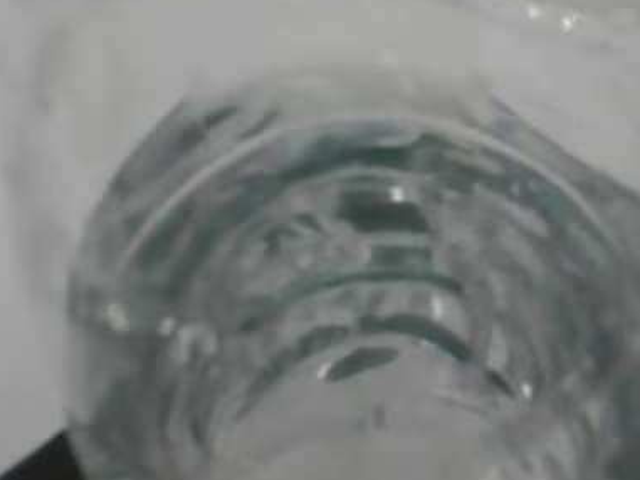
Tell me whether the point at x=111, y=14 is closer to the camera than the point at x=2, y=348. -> nope
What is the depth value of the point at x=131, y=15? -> roughly 13.2 inches
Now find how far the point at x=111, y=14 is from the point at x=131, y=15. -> roughly 0.3 inches
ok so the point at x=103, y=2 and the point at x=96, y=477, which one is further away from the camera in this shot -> the point at x=103, y=2
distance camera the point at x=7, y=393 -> roughly 9.0 inches
